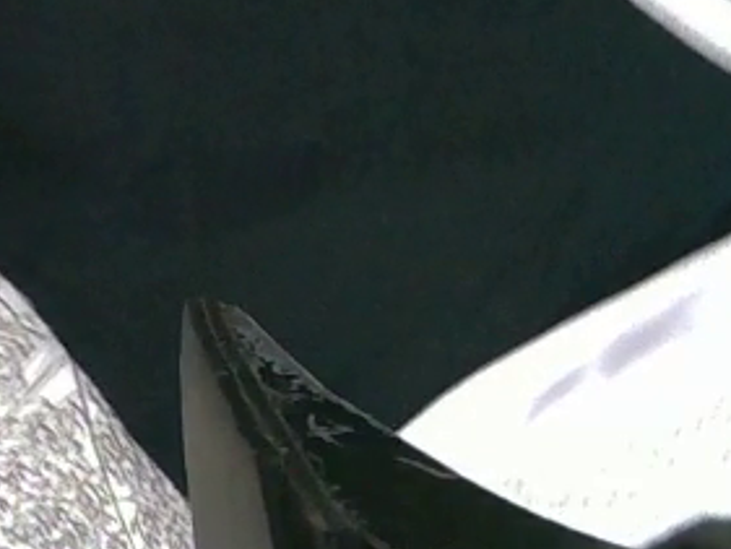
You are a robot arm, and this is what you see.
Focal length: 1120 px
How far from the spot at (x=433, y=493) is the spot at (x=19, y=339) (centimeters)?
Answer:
Around 15 centimeters, point to point.
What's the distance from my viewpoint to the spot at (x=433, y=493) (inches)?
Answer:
Depth: 3 inches.
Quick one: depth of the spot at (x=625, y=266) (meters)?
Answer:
Around 0.25 meters.
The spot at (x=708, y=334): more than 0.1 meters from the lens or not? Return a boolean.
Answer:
True
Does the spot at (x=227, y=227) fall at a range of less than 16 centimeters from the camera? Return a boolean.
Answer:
False
